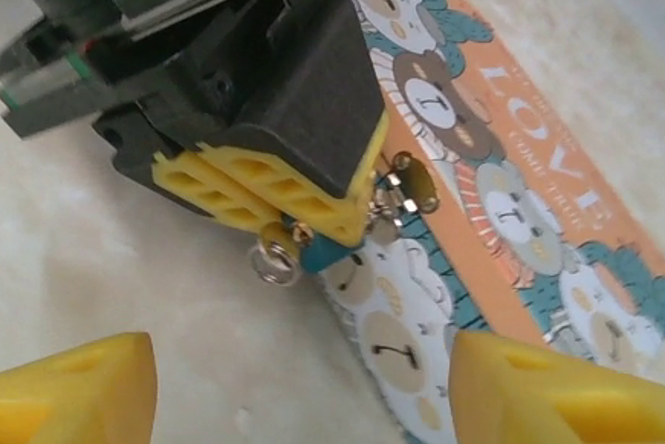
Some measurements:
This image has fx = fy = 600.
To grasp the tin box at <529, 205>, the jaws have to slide right.
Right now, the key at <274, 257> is three inches from the gripper tips.
